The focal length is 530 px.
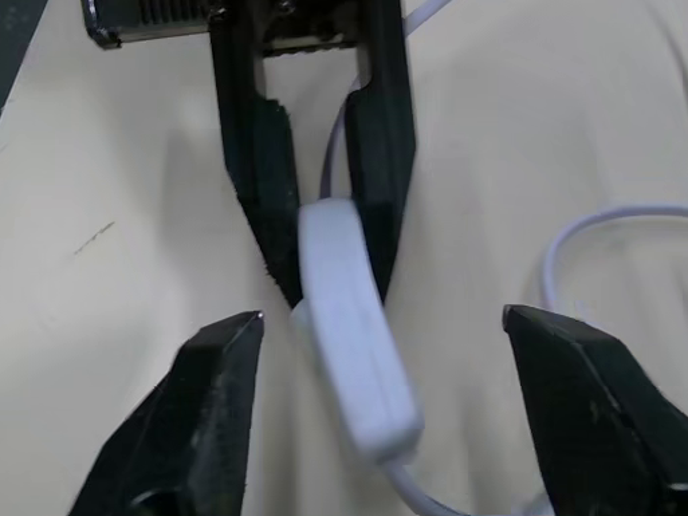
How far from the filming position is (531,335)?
3.61 inches

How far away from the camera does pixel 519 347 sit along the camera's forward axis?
97 mm

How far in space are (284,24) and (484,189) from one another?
0.325 feet

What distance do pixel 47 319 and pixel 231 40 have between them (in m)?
0.103

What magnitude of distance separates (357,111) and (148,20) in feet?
0.204

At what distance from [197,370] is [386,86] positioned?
0.257 ft

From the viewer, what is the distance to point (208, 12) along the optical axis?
0.133m

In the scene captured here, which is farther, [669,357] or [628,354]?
[669,357]

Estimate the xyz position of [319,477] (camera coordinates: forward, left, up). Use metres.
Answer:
(0.148, 0.007, -0.063)

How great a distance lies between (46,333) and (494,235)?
0.152 m

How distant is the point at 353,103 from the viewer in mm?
125

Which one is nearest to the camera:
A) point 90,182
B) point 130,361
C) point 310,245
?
point 310,245

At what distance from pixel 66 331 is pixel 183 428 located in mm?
116

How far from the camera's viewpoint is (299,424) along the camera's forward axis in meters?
0.154

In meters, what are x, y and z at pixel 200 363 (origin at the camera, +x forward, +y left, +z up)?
(0.075, 0.021, -0.015)

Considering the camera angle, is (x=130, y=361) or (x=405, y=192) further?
(x=130, y=361)

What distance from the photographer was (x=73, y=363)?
156 millimetres

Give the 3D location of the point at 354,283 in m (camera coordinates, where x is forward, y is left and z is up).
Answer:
(0.101, -0.002, -0.005)

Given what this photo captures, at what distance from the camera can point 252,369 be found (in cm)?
9.2

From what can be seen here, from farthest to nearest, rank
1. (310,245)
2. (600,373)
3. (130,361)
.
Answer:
(130,361)
(310,245)
(600,373)

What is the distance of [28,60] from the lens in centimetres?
21.3

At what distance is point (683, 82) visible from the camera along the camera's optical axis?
24.5cm

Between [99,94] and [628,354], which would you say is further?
[99,94]
